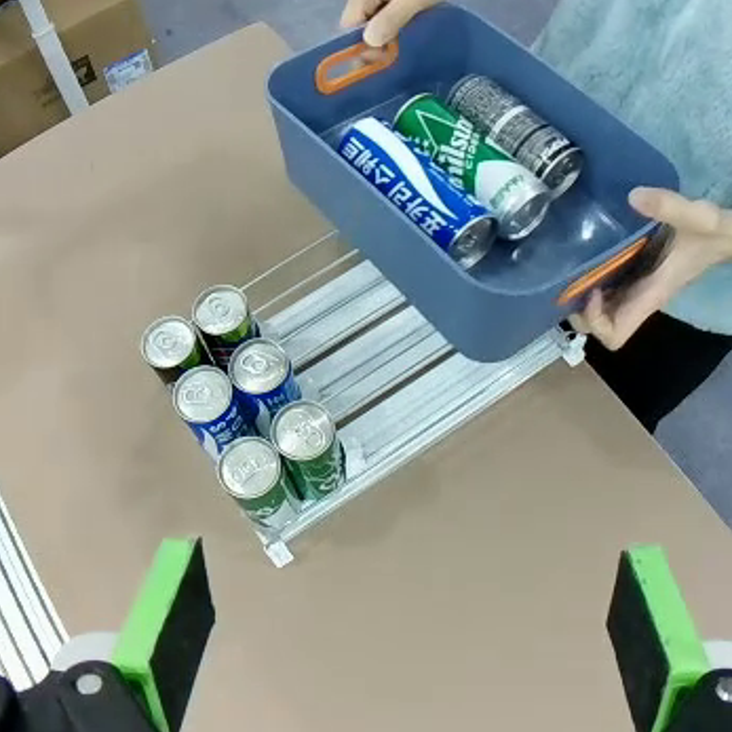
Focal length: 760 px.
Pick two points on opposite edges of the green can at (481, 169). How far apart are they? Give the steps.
Actual size ≈ 14.5 cm
Endpoints: (411, 99), (536, 224)
Size in pixels = √((536 − 411)² + (224 − 99)²) = 177 px
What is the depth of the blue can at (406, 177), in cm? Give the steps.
Actual size ≈ 14.2 cm
Endpoints: (350, 127), (487, 250)
Size in pixels = √((487 − 350)² + (250 − 127)²) = 184 px
Distance = focal length × actual size / size in pixels = 760 × 14.2 / 184 = 58.7 cm
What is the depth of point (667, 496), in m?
0.714
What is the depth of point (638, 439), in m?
0.741
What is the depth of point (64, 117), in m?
2.034
